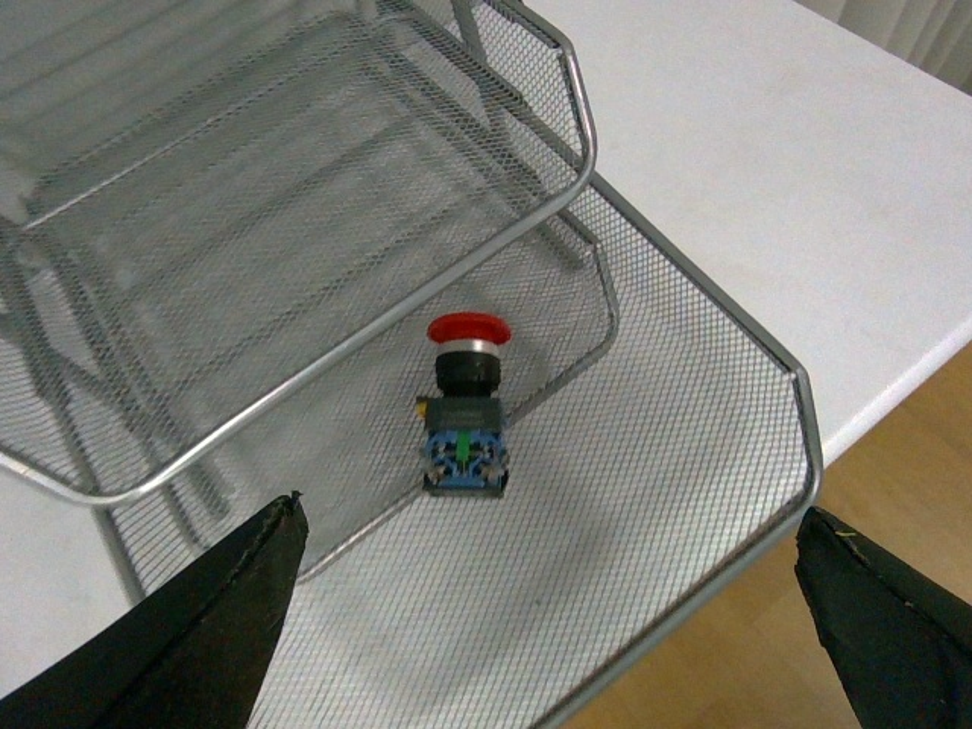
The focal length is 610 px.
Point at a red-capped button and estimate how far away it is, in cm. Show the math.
Position in the image: (463, 325)
Edge pixels: (429, 326), (509, 328)
Size in pixels = sqrt((509 - 429)^2 + (328 - 326)^2) = 80 px
Real size ≈ 3.9 cm
Distance from the camera = focal length * real size / size in pixels = 610 * 3.9 / 80 = 29.7 cm
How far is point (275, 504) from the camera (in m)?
0.094
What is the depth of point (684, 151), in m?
0.431
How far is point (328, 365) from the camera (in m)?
0.246
